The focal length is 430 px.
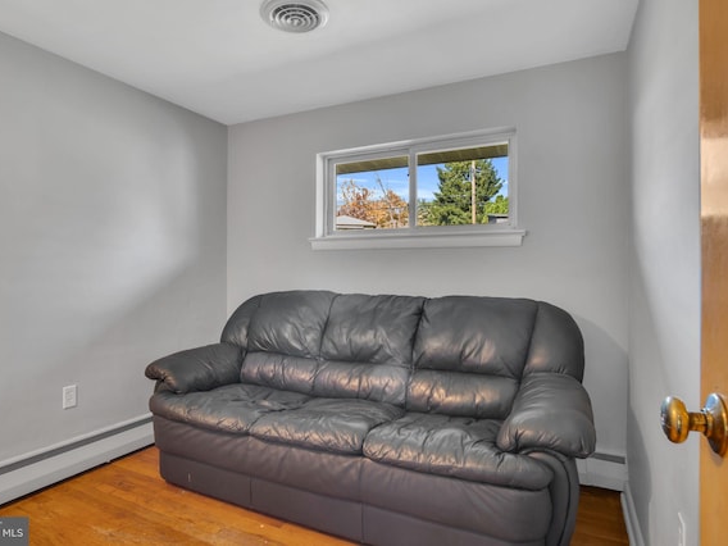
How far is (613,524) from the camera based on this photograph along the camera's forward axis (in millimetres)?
2071

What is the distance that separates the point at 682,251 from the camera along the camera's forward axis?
1228mm

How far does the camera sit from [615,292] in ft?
8.05

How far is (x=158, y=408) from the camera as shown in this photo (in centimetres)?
230

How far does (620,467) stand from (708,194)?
7.49 ft

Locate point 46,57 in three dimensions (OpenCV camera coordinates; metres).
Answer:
(-1.80, -1.23, 2.41)

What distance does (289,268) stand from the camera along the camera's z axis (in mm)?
3404

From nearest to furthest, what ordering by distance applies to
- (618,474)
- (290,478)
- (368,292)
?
1. (290,478)
2. (618,474)
3. (368,292)

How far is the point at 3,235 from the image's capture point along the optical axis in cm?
220

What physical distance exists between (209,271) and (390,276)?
1.53m

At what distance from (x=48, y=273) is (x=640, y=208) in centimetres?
307

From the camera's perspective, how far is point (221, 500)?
221 centimetres

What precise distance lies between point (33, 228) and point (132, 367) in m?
1.08

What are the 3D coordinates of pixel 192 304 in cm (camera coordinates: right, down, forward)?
(-135, 25, 337)

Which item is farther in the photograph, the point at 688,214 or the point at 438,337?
the point at 438,337

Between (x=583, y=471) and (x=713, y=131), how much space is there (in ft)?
7.77

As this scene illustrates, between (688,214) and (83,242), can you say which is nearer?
(688,214)

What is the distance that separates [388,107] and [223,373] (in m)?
2.11

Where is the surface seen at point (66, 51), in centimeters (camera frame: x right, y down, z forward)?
(-170, -126, 242)

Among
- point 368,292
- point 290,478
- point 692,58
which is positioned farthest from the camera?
point 368,292

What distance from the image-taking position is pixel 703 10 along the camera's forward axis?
2.30 ft

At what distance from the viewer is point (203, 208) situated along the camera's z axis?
348 cm

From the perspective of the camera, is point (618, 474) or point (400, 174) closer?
point (618, 474)
